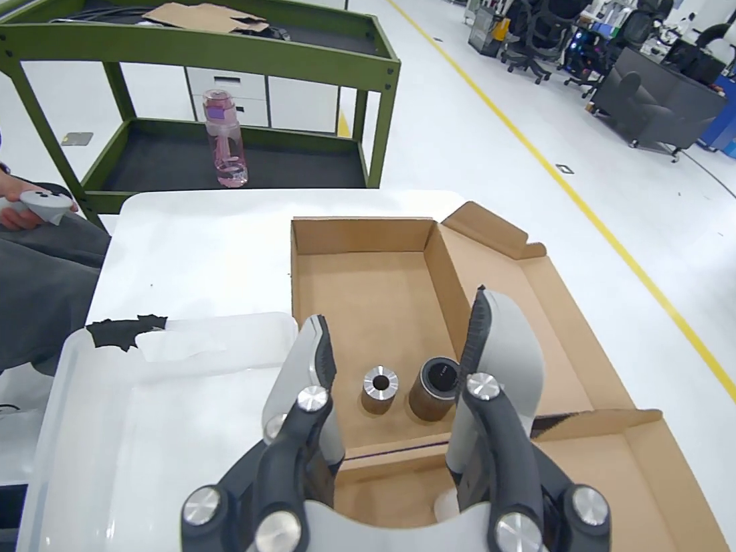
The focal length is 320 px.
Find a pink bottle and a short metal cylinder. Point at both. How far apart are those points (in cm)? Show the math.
Pink bottle: pixel (223, 124), depth ≈ 70.9 cm
Short metal cylinder: pixel (433, 392), depth ≈ 33.0 cm
Difference in the image plane ≈ 69.0 cm
Depth difference = 70.9 − 33.0 = 37.9 cm
Straight-line distance = √(difference in the image plane² + depth difference²) = √(69.0² + 37.9²) = 78.7 cm
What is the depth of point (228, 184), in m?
0.828
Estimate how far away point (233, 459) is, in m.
0.328
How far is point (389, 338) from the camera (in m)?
0.439
